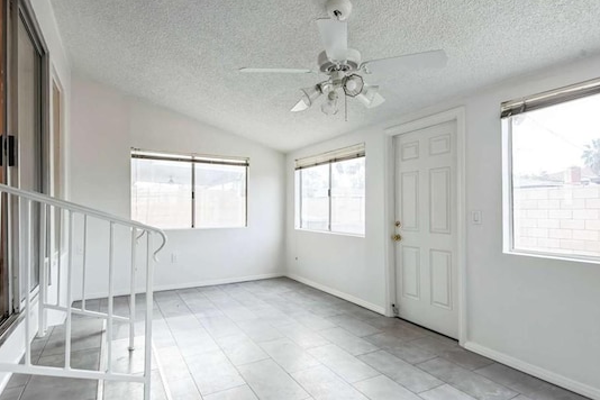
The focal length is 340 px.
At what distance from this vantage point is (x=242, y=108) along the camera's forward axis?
426 centimetres

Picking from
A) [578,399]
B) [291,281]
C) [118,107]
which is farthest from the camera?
[291,281]

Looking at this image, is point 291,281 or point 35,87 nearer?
point 35,87

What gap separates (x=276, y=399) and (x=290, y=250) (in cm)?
364

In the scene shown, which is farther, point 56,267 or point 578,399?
point 56,267

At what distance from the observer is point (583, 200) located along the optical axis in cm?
236

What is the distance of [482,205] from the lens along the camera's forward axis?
2877mm

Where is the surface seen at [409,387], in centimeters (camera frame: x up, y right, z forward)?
(-130, 76, 233)

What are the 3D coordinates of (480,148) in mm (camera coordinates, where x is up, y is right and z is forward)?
(429, 1523, 2898)

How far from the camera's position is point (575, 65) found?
2.35 m

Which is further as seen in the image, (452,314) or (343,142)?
(343,142)

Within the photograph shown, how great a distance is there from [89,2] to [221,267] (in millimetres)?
3745

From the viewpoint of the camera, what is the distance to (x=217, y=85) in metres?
3.74

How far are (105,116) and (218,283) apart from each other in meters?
2.85

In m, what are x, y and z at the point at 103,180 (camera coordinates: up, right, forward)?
(0.25, -2.57, 4.41)

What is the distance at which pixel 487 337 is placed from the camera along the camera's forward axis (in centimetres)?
283

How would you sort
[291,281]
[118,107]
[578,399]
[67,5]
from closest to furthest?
[578,399] → [67,5] → [118,107] → [291,281]

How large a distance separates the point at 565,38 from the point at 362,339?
273 cm

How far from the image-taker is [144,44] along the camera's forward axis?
3.16 m

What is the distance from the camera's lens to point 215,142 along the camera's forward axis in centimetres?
525

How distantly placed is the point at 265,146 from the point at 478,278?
382cm

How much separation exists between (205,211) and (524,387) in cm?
434

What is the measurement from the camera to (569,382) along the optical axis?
2.31 meters
